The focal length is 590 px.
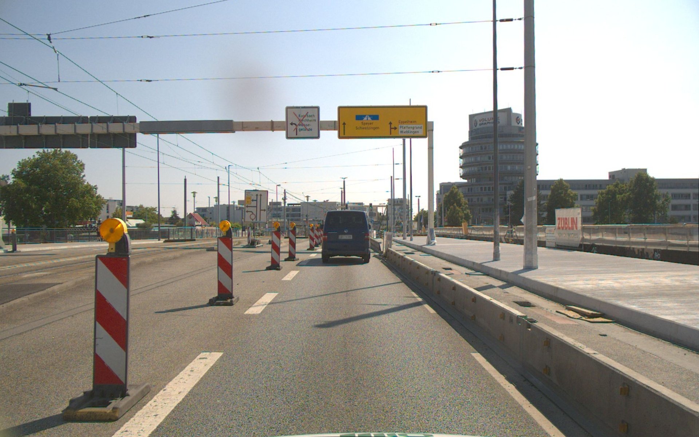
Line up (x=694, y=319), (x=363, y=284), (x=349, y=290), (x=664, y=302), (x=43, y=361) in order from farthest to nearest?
(x=363, y=284), (x=349, y=290), (x=664, y=302), (x=694, y=319), (x=43, y=361)

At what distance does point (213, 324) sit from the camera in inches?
342

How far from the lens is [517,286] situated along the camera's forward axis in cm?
1516

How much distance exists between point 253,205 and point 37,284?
25.5 meters

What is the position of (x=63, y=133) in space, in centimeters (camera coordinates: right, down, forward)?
(-1896, -506, 3822)

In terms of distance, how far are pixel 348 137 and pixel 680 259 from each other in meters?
22.9

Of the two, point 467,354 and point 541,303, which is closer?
point 467,354

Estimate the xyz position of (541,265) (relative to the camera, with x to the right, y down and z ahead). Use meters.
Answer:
(5.72, 1.47, 18.02)

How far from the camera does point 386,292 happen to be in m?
12.9

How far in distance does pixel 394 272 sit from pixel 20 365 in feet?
41.8

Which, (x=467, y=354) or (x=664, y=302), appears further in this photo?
(x=664, y=302)

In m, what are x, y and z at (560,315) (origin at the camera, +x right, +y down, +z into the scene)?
(3.65, 1.70, 10.42)

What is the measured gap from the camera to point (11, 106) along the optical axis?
128 feet

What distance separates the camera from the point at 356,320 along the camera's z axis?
9033 millimetres

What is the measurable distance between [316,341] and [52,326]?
4078mm

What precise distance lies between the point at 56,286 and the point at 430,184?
2858 centimetres

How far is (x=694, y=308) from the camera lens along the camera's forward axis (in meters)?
9.13

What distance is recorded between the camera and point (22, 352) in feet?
22.1

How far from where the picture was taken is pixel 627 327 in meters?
9.11

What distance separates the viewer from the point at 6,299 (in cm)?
1022

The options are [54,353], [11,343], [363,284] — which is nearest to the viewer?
[54,353]

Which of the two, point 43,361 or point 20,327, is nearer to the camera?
point 43,361

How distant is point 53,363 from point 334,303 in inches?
218
